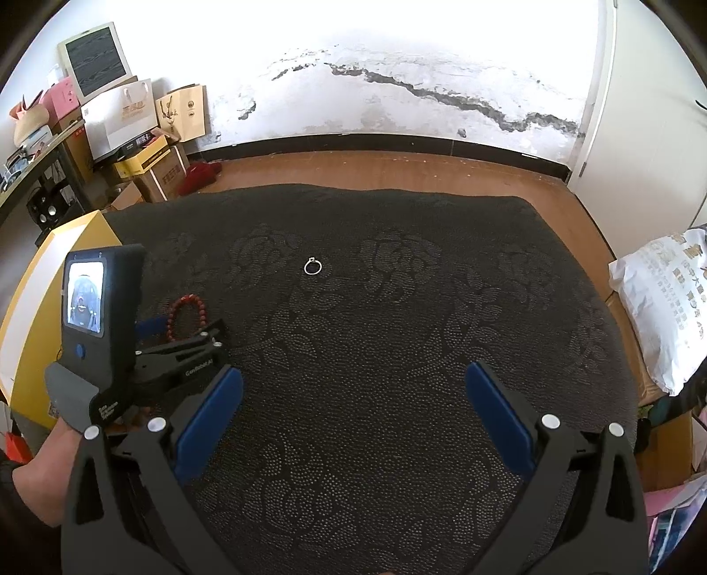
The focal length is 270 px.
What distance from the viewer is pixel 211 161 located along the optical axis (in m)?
1.474

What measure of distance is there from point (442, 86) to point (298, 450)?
1.506 m

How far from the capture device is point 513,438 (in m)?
0.066

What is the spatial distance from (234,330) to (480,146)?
1537mm

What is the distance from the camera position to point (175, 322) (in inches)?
9.97

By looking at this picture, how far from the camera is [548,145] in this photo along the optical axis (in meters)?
1.112

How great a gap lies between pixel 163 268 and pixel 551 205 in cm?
155.6

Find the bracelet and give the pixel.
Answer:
(191,299)

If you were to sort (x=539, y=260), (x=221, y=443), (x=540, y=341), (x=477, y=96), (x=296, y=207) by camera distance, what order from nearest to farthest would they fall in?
1. (x=221, y=443)
2. (x=540, y=341)
3. (x=539, y=260)
4. (x=296, y=207)
5. (x=477, y=96)

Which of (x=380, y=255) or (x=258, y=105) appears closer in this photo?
(x=380, y=255)

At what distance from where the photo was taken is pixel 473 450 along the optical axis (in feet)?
0.564

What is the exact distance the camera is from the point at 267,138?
1359 mm

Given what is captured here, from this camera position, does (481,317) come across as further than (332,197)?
No

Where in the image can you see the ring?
(312,260)

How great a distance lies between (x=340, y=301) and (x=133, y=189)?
1383 millimetres

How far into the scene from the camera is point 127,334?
0.119 m

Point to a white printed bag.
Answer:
(663, 310)

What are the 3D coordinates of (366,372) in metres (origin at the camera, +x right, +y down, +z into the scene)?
(0.009, 0.069, 0.219)

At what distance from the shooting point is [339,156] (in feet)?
4.432

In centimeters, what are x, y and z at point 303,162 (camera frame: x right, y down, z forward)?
(-28.3, -69.8, 134.3)
